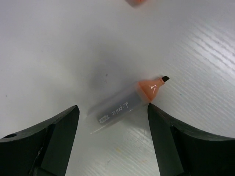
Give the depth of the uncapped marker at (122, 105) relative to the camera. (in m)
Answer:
Around 0.155 m.
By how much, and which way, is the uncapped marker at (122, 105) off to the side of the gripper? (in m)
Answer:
0.010 m to the right, more or less.
